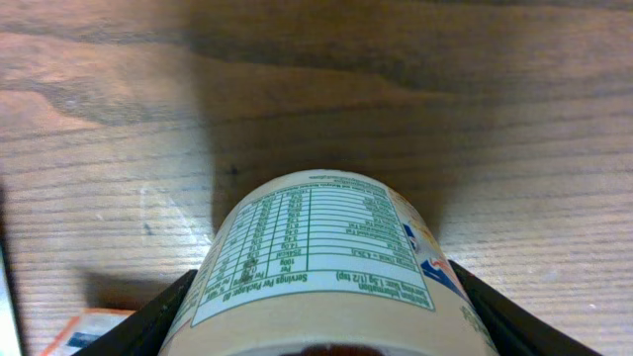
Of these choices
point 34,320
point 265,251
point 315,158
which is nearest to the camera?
point 265,251

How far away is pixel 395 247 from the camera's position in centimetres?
6.6

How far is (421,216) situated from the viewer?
100 mm

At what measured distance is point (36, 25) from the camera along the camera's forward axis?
8.1 centimetres

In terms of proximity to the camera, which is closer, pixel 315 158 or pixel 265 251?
pixel 265 251

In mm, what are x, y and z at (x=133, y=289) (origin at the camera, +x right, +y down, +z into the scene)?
(-68, 42, 120)

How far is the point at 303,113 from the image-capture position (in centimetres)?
8.8

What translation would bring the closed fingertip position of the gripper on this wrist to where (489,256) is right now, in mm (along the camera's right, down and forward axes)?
(58, -8, 11)

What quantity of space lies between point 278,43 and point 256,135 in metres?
0.026

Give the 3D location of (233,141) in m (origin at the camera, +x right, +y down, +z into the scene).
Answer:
(-0.023, -0.010, 0.093)

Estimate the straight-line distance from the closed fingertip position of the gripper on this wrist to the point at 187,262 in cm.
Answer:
4.8

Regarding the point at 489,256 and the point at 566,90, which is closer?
the point at 566,90

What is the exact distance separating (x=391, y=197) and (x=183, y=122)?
0.202ft

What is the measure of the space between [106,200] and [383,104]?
9.2 centimetres

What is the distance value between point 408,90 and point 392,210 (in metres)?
0.032

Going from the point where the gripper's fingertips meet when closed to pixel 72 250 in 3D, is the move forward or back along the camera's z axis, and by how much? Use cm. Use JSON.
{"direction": "forward", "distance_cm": 1.9}

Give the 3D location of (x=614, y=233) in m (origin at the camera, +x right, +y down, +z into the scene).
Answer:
(0.094, 0.018, 0.100)

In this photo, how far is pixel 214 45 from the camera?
81mm

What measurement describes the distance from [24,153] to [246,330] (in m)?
0.097

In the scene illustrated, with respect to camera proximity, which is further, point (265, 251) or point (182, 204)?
point (182, 204)

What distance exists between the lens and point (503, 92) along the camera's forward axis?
8.3cm

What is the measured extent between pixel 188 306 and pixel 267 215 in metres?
0.025

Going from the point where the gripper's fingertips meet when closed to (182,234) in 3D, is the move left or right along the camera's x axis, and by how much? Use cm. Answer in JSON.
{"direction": "left", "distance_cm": 4.4}

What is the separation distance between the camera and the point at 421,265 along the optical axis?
0.065 metres

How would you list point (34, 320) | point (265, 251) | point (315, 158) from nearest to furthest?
point (265, 251) → point (315, 158) → point (34, 320)

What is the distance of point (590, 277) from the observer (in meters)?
0.107

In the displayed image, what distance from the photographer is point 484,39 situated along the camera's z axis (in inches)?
3.05
